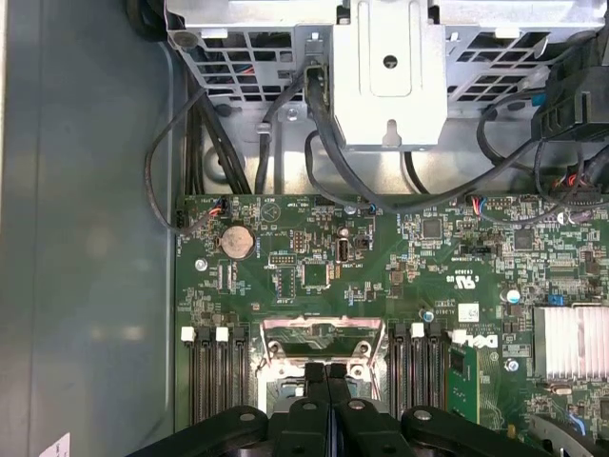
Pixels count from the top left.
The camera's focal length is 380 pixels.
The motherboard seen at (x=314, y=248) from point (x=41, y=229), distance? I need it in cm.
15.4
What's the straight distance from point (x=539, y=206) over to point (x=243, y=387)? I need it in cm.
21.9
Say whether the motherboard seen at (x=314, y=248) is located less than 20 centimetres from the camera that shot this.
No.
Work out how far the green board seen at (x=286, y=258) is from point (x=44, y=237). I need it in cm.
14.4
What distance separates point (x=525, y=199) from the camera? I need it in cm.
23.8
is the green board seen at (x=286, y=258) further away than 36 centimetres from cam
No.
